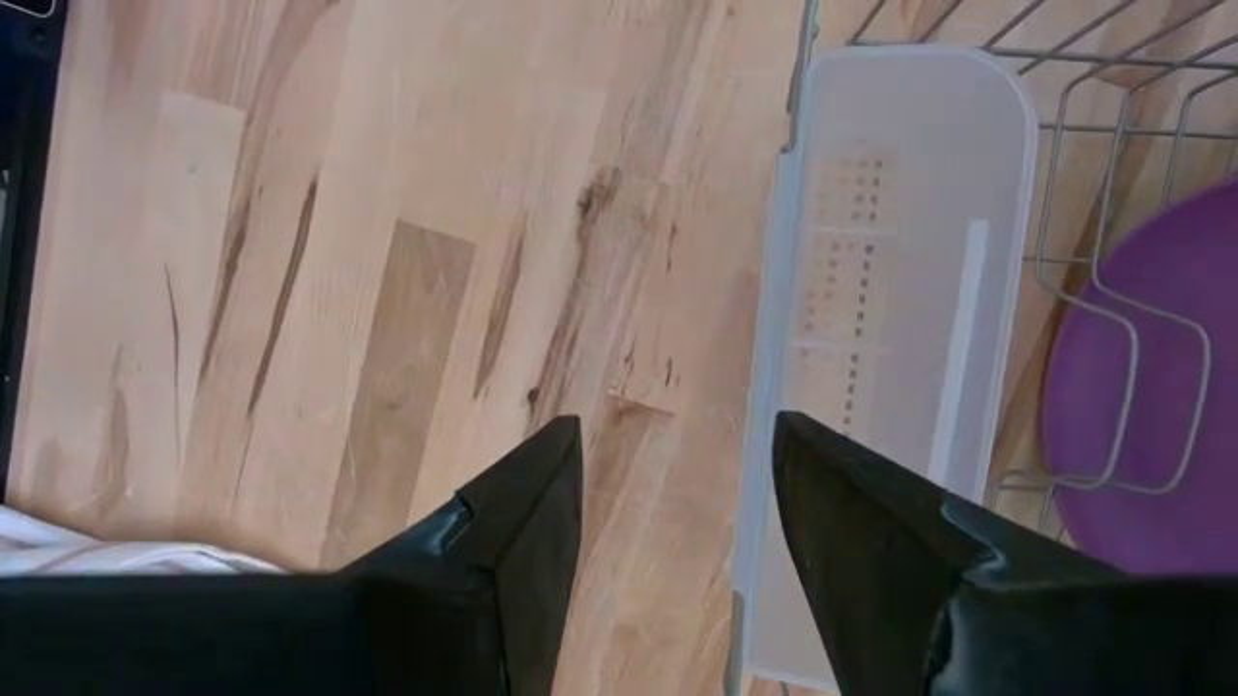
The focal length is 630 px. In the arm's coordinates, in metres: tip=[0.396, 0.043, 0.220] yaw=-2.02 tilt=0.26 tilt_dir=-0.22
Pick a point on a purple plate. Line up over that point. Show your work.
Purple plate: at (1167, 532)
Spot straight below the gripper: (666, 338)
Error right in the image ≈ 0.220 m
Error up in the image ≈ -0.077 m
Image right, in the arm's axes = (cos(yaw), sin(yaw)) = (cos(-2.02), sin(-2.02)) = (-0.434, -0.901)
Image up, in the arm's axes = (-sin(yaw), cos(yaw)) = (0.901, -0.434)
Move = error right × image right + error up × image up = 0.220 × (-0.434, -0.901) + (-0.077) × (0.901, -0.434) = (-0.165, -0.165) m
New position = tip + move = (0.396, 0.043) + (-0.165, -0.165) = (0.231, -0.122) m
Distance to move = √((-0.165)² + (-0.165)²) = 0.233 m
Lined up before the move (within 0.02 m)? 0.233 ≥ 0.02, so no
